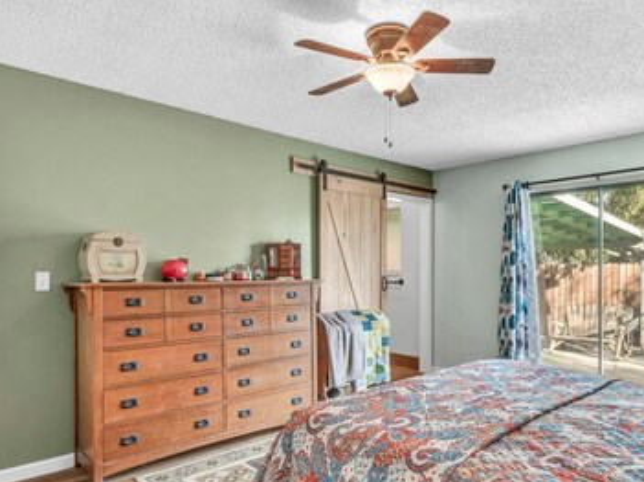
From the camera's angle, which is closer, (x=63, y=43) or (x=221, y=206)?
(x=63, y=43)

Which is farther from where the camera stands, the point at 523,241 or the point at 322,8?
the point at 523,241

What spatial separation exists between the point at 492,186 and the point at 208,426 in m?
3.76

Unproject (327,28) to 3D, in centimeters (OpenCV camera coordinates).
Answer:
(4, -104, 251)

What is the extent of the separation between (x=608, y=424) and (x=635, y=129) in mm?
3129

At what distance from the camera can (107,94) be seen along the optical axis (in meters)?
3.57

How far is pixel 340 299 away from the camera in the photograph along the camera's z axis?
485 centimetres

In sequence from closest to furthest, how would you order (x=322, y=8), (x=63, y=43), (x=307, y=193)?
(x=322, y=8), (x=63, y=43), (x=307, y=193)

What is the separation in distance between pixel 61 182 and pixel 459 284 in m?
4.02

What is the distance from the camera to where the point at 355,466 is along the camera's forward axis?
5.86ft

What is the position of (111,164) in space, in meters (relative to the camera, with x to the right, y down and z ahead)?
(-1.43, -0.52, 3.57)

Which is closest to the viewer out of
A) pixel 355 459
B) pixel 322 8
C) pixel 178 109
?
pixel 355 459

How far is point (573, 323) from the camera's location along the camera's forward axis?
480cm

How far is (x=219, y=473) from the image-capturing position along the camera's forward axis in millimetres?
3010

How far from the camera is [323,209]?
15.4ft

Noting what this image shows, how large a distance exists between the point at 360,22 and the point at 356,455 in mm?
1954

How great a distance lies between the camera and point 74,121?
3.44 meters

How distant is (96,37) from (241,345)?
6.80 ft

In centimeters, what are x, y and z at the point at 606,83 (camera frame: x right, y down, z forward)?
(184, -101, 306)

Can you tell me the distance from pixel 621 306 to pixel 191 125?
4.17 m

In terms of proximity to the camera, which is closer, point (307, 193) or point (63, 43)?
point (63, 43)

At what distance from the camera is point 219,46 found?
280 cm

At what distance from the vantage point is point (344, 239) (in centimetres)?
487
